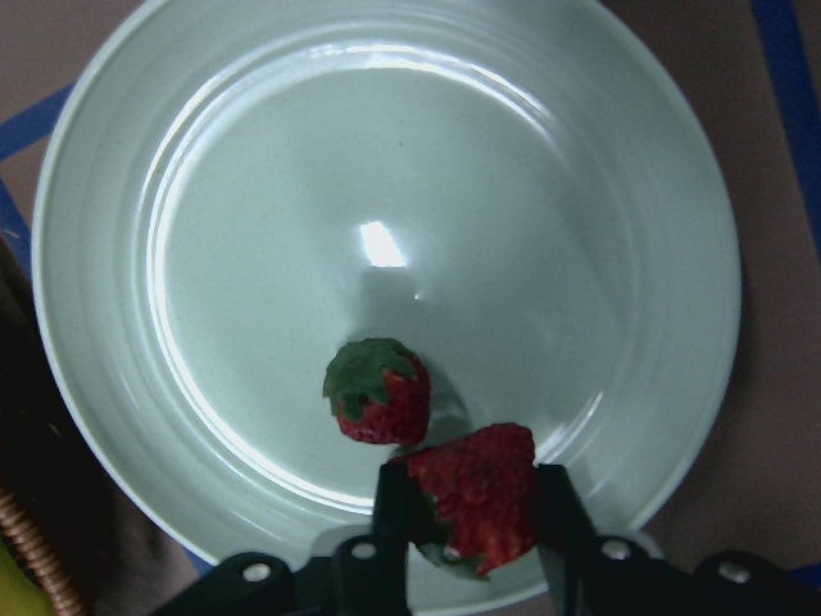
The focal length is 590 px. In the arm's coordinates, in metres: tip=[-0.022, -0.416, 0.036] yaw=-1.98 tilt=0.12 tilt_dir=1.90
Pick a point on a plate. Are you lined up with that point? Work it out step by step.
Plate: pixel (477, 182)
Spot straight below the gripper: (462, 457)
Offset right in the picture ≈ 0.005 m
Offset up in the picture ≈ 0.089 m
Picture right, in the arm's axes = (cos(yaw), sin(yaw)) = (cos(-1.98), sin(-1.98)) = (-0.398, -0.917)
Picture up, in the arm's axes = (-sin(yaw), cos(yaw)) = (0.917, -0.398)
Move = offset right × picture right + offset up × picture up = 0.005 × (-0.398, -0.917) + 0.089 × (0.917, -0.398) = (0.080, -0.040) m
Target = tip + move = (-0.022, -0.416) + (0.080, -0.040) = (0.058, -0.456) m
Length of the move = √(0.080² + (-0.040)²) = 0.089 m
Lined up (within 0.02 m)? 0.089 ≥ 0.02, so no
